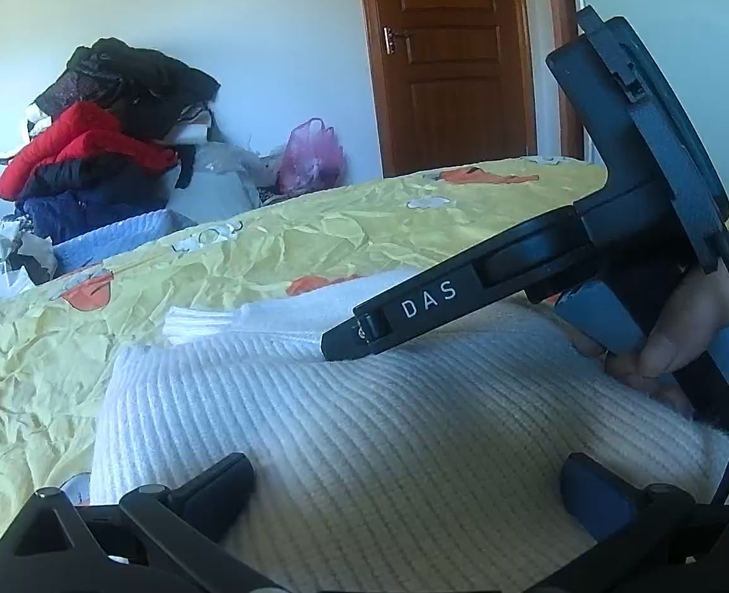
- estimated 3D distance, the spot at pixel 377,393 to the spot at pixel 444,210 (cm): 41.9
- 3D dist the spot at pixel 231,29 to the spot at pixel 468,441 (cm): 234.7
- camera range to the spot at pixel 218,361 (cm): 20.8
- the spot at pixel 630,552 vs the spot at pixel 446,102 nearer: spot at pixel 630,552
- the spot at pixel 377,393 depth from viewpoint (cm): 16.4
